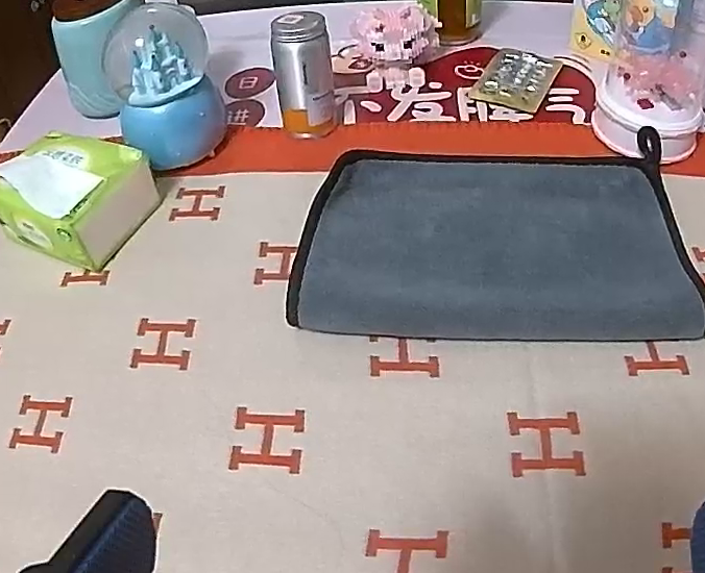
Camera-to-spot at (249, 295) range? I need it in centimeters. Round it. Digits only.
47
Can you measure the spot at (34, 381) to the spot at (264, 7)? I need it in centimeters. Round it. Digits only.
66
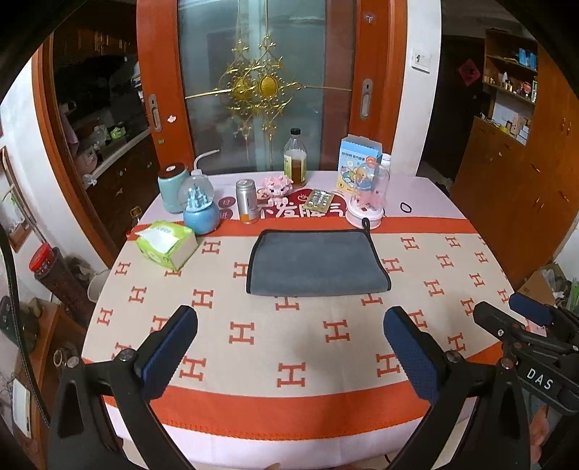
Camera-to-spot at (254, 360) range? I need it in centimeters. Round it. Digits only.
34
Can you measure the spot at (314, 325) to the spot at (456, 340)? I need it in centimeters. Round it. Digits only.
32
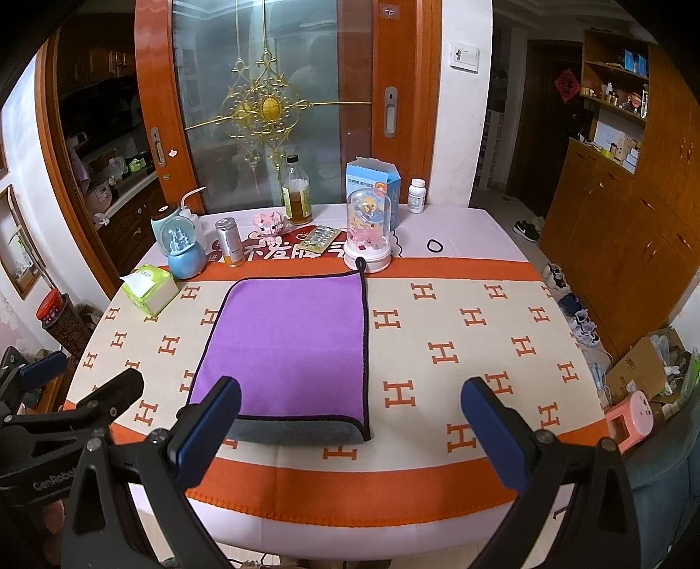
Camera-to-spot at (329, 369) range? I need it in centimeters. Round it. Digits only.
41
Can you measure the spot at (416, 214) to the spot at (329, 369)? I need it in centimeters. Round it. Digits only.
56
